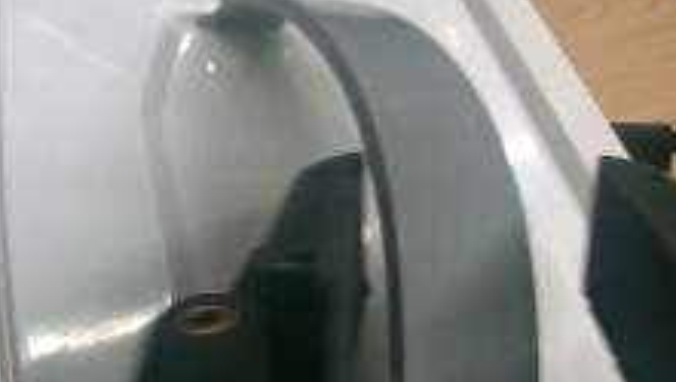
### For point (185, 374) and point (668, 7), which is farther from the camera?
Point (668, 7)

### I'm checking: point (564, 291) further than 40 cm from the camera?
No

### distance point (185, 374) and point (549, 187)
~23 cm

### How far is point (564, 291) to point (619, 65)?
~26 cm

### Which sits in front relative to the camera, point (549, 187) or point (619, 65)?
Point (549, 187)

